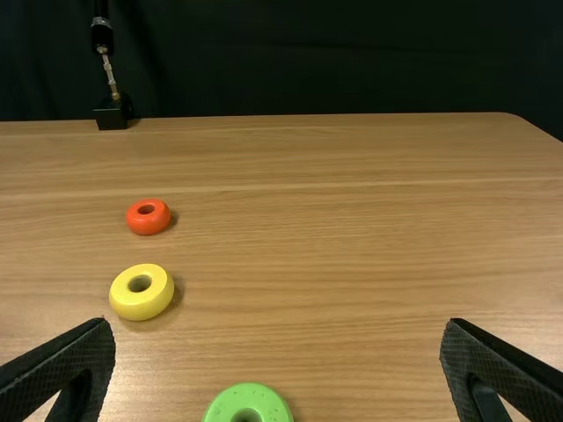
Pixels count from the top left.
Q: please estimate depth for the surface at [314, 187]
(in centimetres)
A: 41.3
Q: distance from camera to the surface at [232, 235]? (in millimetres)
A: 346
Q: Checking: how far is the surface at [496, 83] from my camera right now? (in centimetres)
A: 62.3
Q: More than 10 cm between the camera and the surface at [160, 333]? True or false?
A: True.
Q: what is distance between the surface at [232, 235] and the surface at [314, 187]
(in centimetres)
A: 12.4
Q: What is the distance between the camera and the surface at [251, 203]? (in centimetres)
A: 38.8
